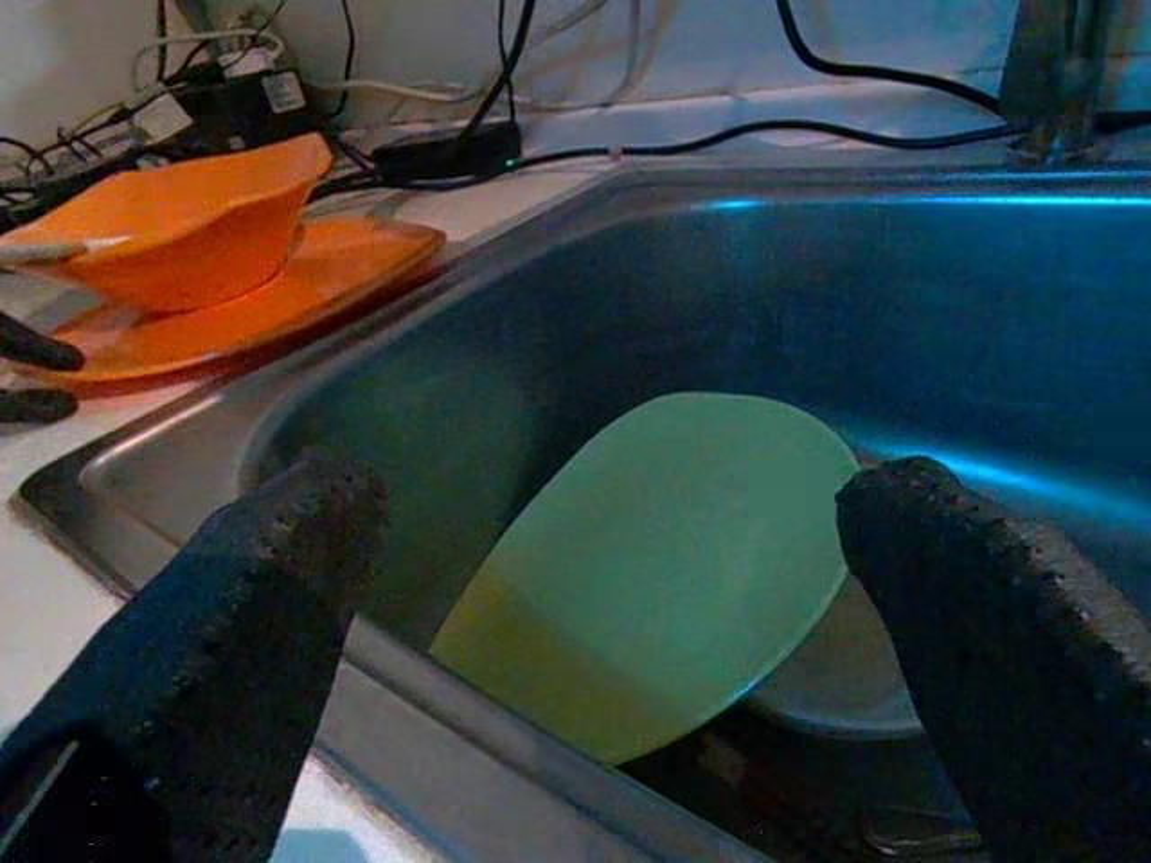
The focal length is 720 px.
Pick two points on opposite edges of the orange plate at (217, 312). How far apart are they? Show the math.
True size ≈ 21.8 cm
Endpoints: (46, 380), (431, 228)
Size in the image = √((431 − 46)² + (380 − 228)²) = 414 px
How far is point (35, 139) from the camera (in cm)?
78.9
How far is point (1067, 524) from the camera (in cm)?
38.7
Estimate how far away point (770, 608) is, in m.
0.267
